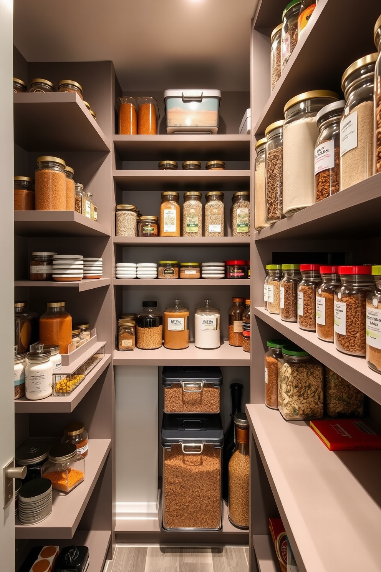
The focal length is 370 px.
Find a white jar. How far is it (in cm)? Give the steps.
Pixel: (38, 374)
Opposite edges: (37, 398), (41, 344)
Size in pixels = √((41 - 37)² + (398 - 344)²) = 54 px
Physical size ≈ 14.8 cm
Distance = focal length · physical size / size in pixels = 370 · 14.8 / 54 = 101.4 cm
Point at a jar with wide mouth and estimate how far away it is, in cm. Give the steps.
Pixel: (302, 148)
Opposite edges: (292, 213), (308, 92)
Size in pixels = √((308 - 292)² + (213 - 92)²) = 122 px
Physical size ≈ 25.8 cm
Distance = focal length · physical size / size in pixels = 370 · 25.8 / 122 = 78.2 cm
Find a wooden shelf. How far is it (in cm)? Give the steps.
Pixel: (71, 500)
Opposite edges: (42, 537), (110, 441)
Size in pixels = √((110 - 42)² + (537 - 441)²) = 118 px
Physical size ≈ 34.3 cm
Distance = focal length · physical size / size in pixels = 370 · 34.3 / 118 = 107.6 cm
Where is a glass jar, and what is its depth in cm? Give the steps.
Pixel: (357, 123)
Opposite edges: (350, 186), (363, 58)
Size in pixels = √((363 - 350)² + (186 - 58)²) = 129 px
Physical size ≈ 20.2 cm
Distance = focal length · physical size / size in pixels = 370 · 20.2 / 129 = 57.9 cm
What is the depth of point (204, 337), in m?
1.49
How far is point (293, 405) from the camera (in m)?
1.04
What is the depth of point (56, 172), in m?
1.02
